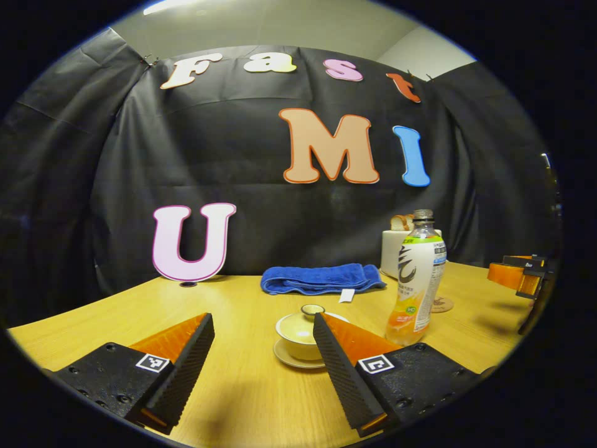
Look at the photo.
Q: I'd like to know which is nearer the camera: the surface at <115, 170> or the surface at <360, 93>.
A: The surface at <115, 170>.
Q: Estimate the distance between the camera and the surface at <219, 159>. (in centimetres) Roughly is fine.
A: 64 cm.
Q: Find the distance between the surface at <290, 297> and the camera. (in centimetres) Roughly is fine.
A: 46 cm.
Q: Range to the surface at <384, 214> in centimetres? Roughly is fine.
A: 72 cm.
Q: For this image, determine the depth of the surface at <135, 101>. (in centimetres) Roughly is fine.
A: 53 cm.
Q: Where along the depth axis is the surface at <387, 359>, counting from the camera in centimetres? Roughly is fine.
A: 7 cm.
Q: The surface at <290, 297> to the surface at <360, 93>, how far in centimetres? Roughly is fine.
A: 95 cm.
